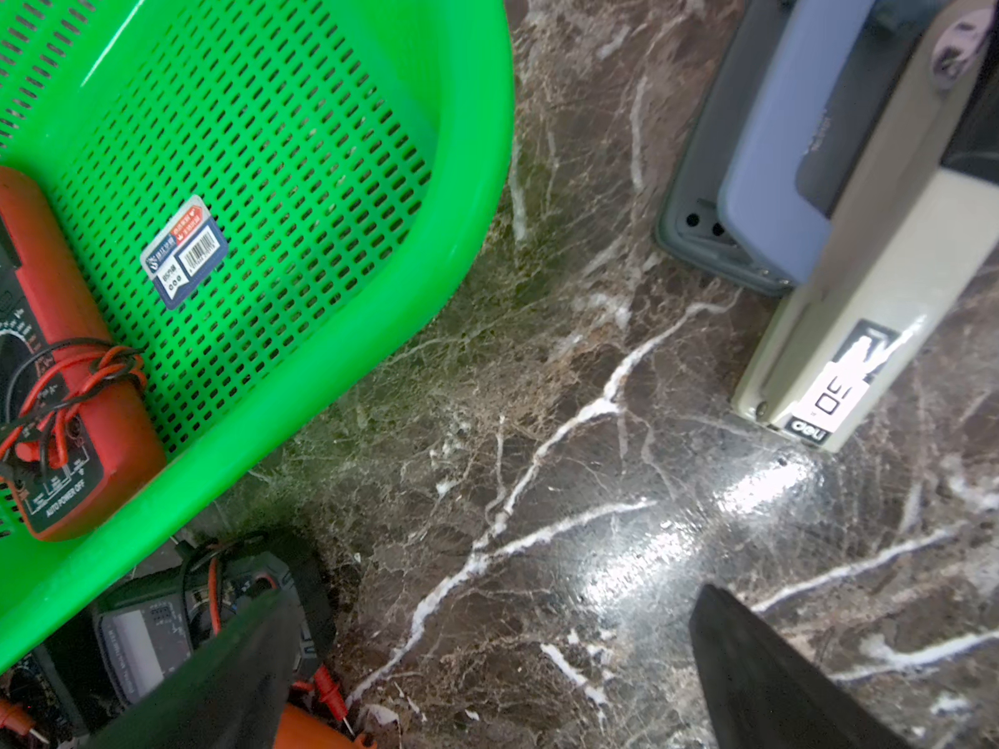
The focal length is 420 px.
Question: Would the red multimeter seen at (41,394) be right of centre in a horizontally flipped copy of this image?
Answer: yes

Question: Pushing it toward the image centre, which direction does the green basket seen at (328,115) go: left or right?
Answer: right

